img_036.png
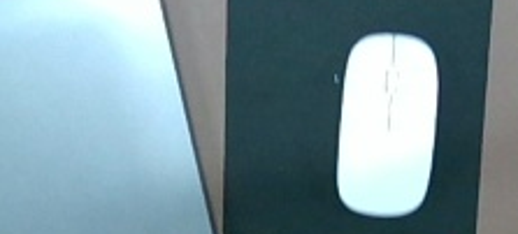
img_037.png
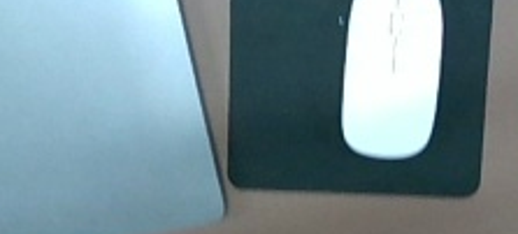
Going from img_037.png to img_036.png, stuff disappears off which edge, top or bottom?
bottom
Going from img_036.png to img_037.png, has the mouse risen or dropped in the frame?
risen
